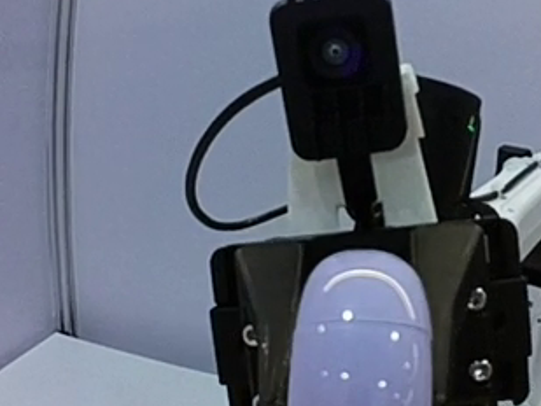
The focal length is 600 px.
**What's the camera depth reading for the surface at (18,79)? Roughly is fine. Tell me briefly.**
The depth is 0.89 m.

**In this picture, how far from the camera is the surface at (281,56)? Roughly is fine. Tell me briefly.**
Around 0.17 m.

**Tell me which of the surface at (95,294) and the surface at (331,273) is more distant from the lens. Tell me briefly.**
The surface at (95,294) is more distant.

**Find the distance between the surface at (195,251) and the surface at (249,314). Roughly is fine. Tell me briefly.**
About 0.84 m.

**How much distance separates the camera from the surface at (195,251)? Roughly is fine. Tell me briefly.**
Close to 0.98 m.

